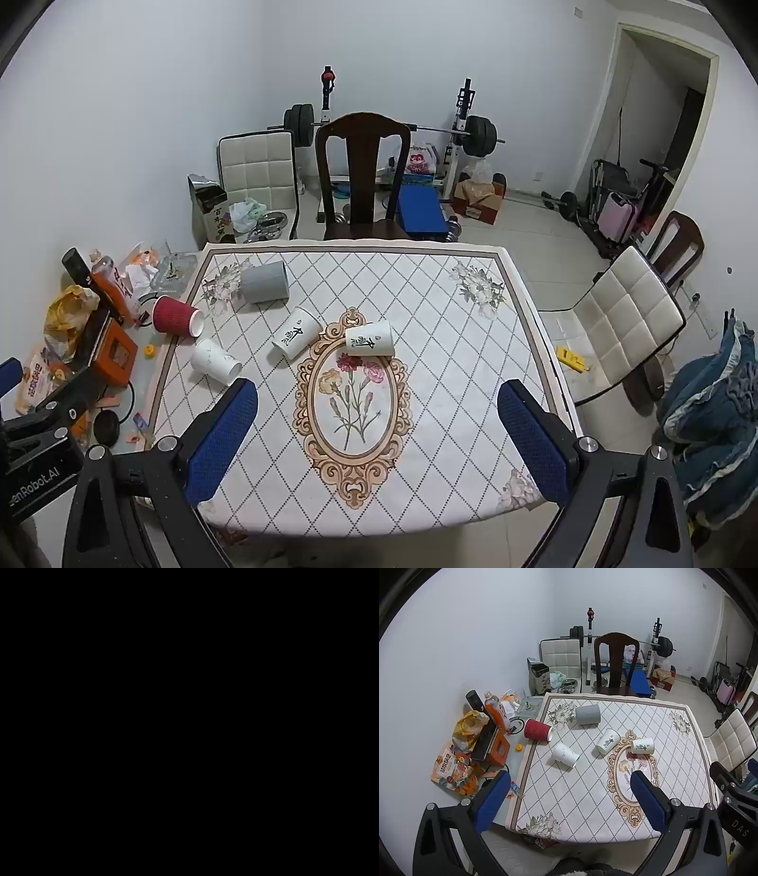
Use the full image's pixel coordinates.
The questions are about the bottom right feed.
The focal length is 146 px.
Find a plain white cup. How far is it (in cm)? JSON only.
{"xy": [565, 754], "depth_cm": 51.4}
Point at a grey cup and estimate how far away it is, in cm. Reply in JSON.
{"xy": [588, 715], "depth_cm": 61.4}
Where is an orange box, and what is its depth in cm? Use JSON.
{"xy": [497, 750], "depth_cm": 52.2}
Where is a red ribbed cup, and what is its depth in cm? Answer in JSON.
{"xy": [537, 730], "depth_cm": 58.3}
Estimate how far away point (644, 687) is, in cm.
163.4
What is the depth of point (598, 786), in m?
0.488
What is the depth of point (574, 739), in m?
0.623
